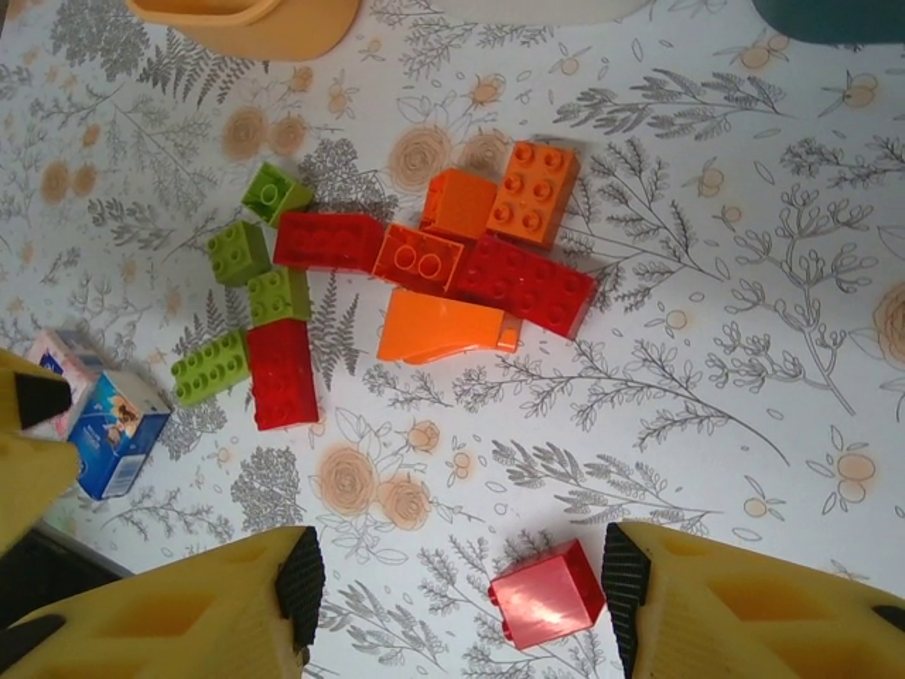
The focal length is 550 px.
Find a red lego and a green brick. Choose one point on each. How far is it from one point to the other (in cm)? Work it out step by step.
Red lego: pixel (552, 597), depth ≈ 23.9 cm
Green brick: pixel (205, 374), depth ≈ 36.5 cm
Gap in the image plane ≈ 22.7 cm
Depth gap = 36.5 − 23.9 = 12.6 cm
Total distance = √(gap in the image plane² + depth gap²) = √(22.7² + 12.6²) = 26.0 cm
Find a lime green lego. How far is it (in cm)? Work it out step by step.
Pixel: (275, 194)
Edges: (262, 220), (289, 178)
Size in pixels = √((289 − 262)² + (220 − 178)²) = 50 px
Actual size ≈ 3.2 cm
Distance from the camera = focal length × actual size / size in pixels = 550 × 3.2 / 50 = 35.2 cm
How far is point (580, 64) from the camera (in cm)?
29.3
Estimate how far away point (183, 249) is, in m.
0.40
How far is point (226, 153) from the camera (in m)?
0.39
